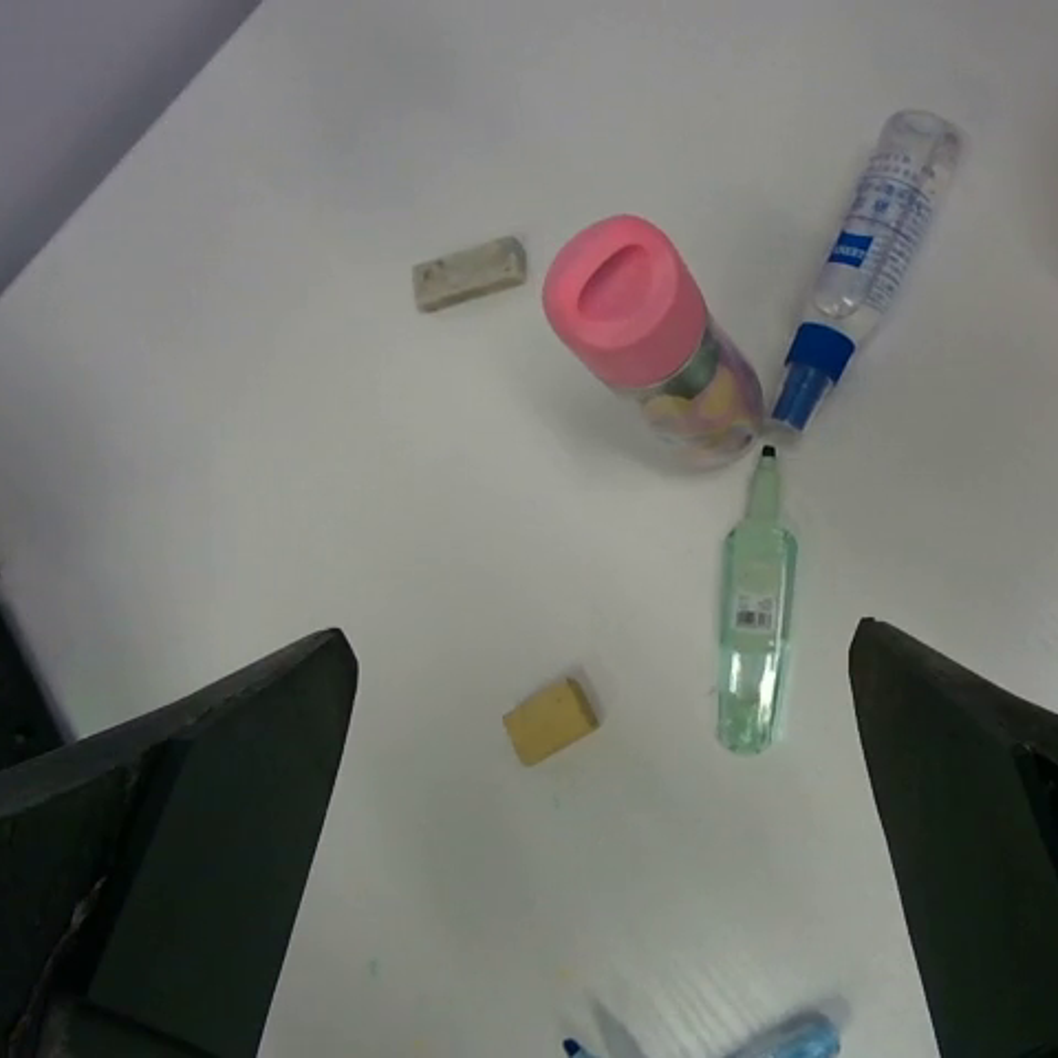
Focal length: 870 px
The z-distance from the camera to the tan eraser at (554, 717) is 343 mm.
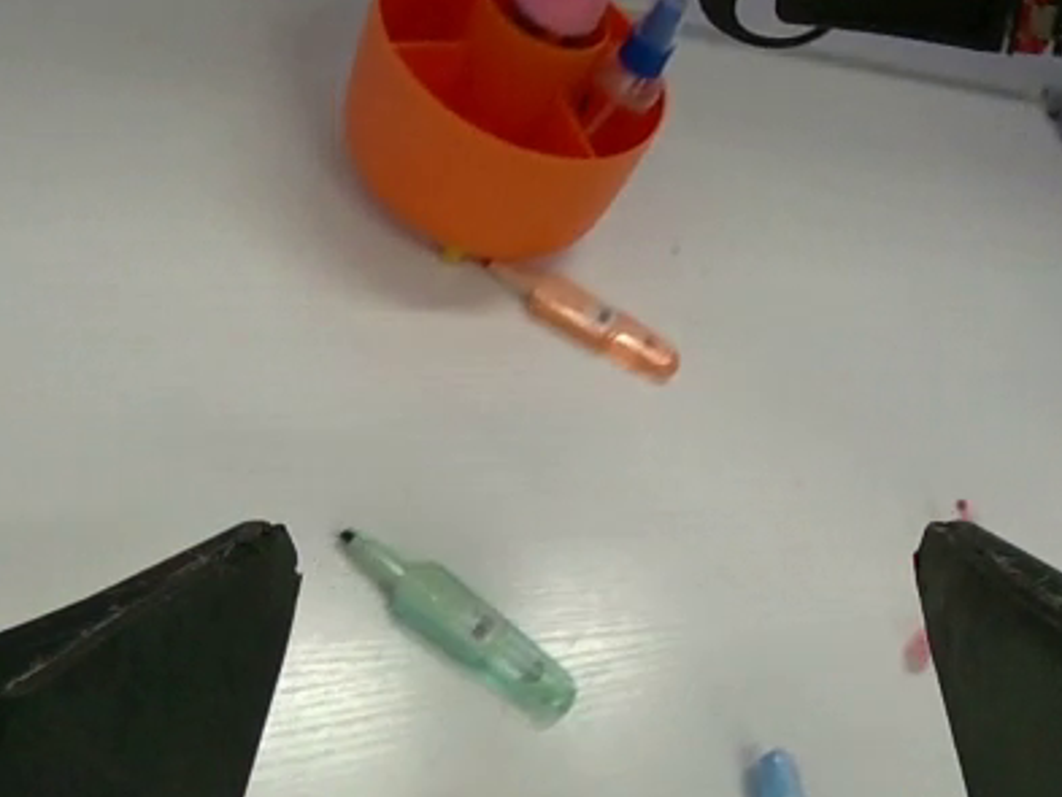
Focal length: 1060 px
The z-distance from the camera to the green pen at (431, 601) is 424 mm.
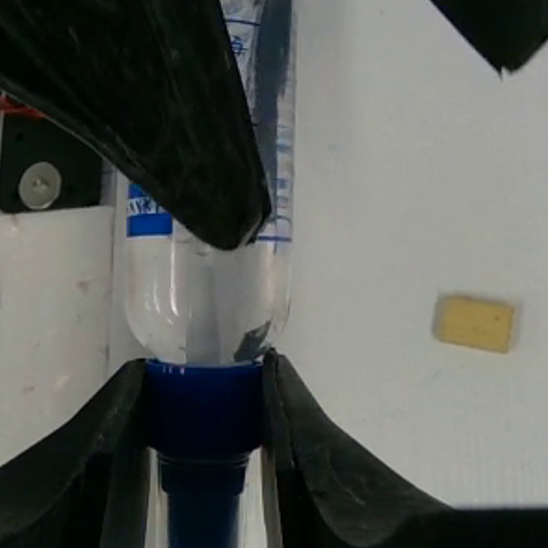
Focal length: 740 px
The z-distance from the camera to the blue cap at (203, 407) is 131 mm.
